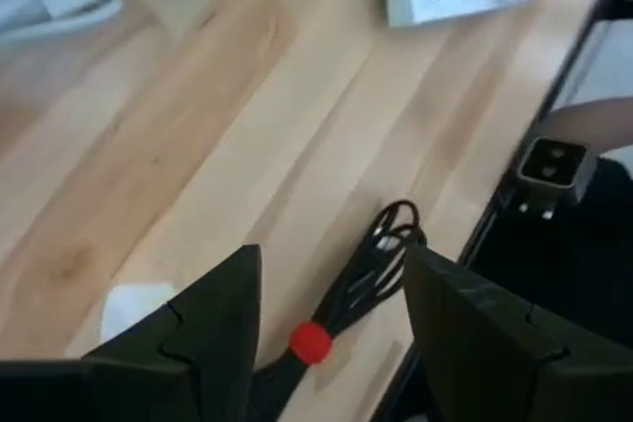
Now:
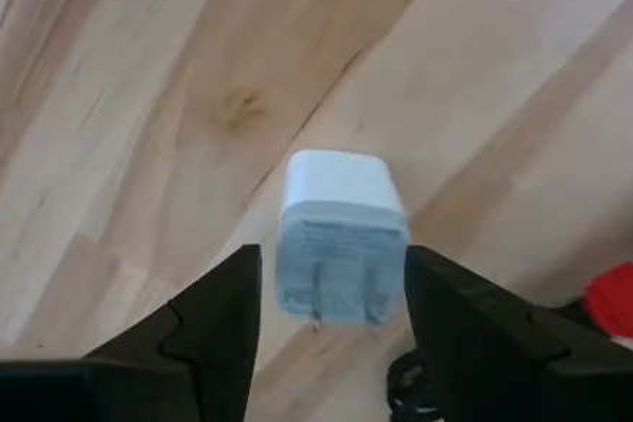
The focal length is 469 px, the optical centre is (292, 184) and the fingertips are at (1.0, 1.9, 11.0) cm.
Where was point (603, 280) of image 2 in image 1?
[298, 332]
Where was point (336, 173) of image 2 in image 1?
[140, 298]
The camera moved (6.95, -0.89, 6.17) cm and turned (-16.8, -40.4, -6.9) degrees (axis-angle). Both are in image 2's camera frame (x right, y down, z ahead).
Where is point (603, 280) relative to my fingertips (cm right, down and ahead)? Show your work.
In image 1: (298, 332)
Lens distortion: too large to triangulate
Estimated depth ~ 14.0 cm
Right of the camera = (x - centre x) * depth / focal length = (603 - 292) * 14.0 / 469 = 9.3 cm
Down from the camera = (y - centre y) * depth / focal length = (280 - 184) * 14.0 / 469 = 2.9 cm
Offset = (right, down, depth) - fingertips = (9.3, 2.9, 14.0) - (1.0, 1.9, 11.0) = (8.3, 1.0, 3.0) cm
Between the fingers? no
